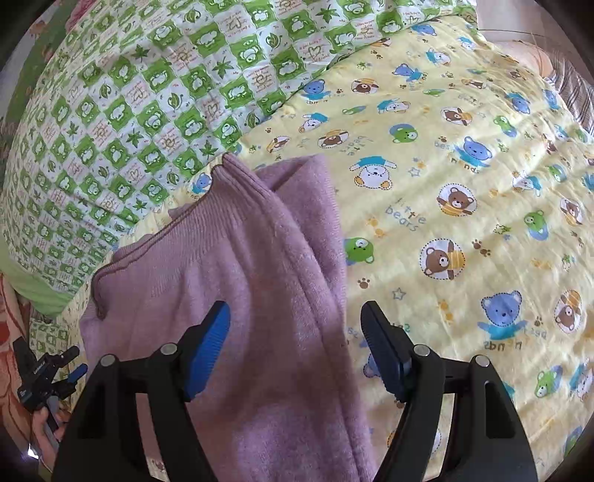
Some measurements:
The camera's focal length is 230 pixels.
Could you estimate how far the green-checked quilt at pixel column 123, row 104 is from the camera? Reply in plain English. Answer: Relative to the camera, the green-checked quilt at pixel column 123, row 104 sits at a depth of 8.0 in.
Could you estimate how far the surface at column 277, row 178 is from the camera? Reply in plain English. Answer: Relative to the camera, the surface at column 277, row 178 sits at a depth of 6.9 in.
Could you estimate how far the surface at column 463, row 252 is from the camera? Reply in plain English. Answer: Relative to the camera, the surface at column 463, row 252 sits at a depth of 4.7 in.
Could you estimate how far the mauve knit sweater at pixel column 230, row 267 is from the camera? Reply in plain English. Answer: Relative to the camera, the mauve knit sweater at pixel column 230, row 267 sits at a depth of 6.6 in.
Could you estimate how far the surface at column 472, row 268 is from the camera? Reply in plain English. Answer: Relative to the camera, the surface at column 472, row 268 sits at a depth of 4.4 in.
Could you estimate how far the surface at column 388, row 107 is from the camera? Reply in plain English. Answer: Relative to the camera, the surface at column 388, row 107 sits at a depth of 7.5 in.
